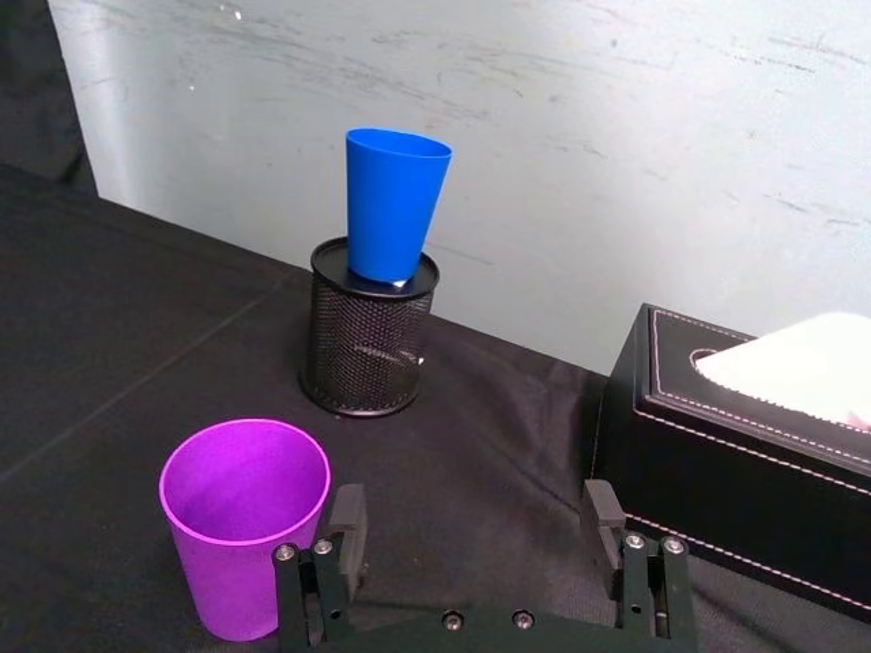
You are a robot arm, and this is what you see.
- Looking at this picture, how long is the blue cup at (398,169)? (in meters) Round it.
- 0.10 m
